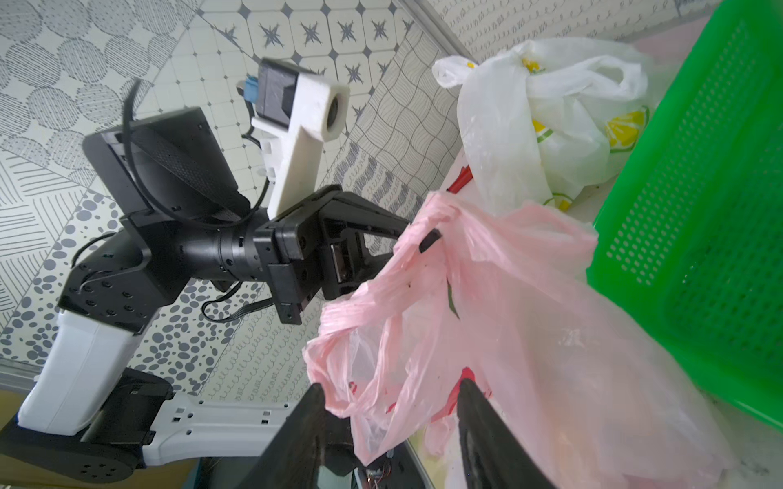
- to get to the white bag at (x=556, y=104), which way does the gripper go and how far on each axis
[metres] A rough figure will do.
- Right by 0.19 meters, up by 0.08 meters, forward by 0.29 meters
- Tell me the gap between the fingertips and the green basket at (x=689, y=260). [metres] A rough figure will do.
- Around 0.34 meters
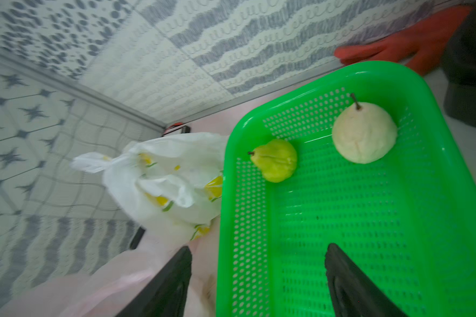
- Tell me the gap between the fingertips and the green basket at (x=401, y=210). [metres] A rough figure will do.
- Around 0.22 meters
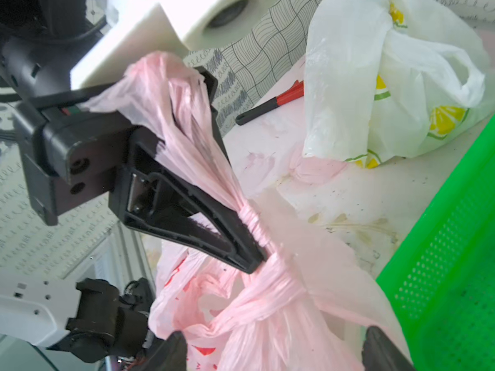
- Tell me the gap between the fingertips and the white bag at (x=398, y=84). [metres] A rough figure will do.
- Around 0.32 meters
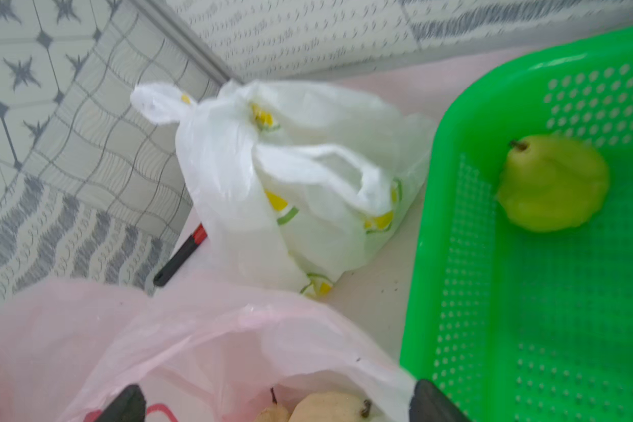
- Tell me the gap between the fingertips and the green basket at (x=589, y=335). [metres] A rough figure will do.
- Around 0.26 meters
